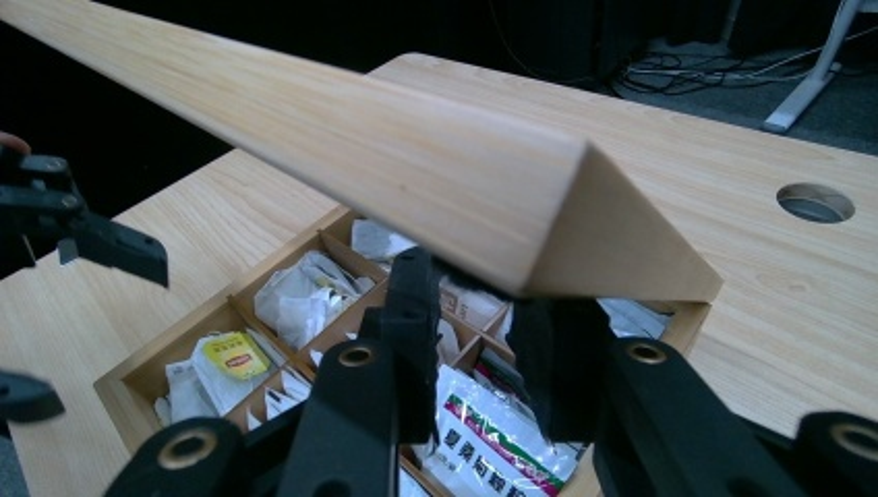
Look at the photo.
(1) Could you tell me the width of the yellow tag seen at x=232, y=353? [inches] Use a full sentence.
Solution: The yellow tag seen at x=232, y=353 has a width of 0.9in.
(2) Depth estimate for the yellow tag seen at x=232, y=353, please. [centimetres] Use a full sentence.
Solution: Along the camera's viewing axis, the yellow tag seen at x=232, y=353 is 25.2cm out.
